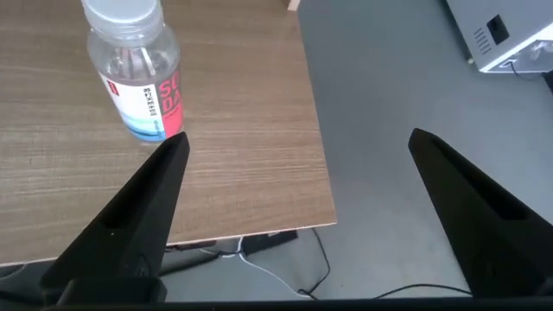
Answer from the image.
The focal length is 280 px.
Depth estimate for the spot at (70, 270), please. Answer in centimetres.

6.4

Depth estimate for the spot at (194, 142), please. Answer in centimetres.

33.3

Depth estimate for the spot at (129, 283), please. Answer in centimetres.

6.0

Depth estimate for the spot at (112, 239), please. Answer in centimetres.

7.1

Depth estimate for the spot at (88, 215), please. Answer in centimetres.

27.9

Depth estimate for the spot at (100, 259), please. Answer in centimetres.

6.7

